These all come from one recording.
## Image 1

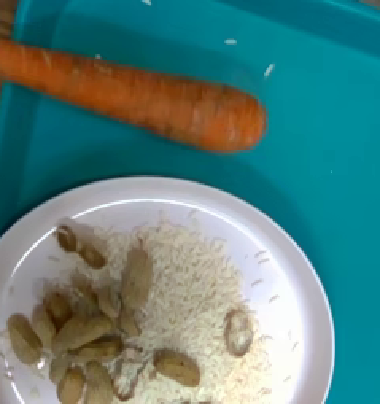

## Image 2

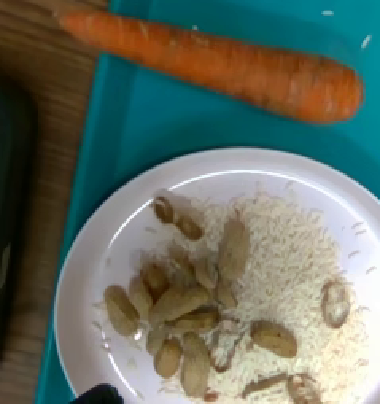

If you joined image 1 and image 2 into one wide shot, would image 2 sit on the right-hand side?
no

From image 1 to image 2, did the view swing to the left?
yes

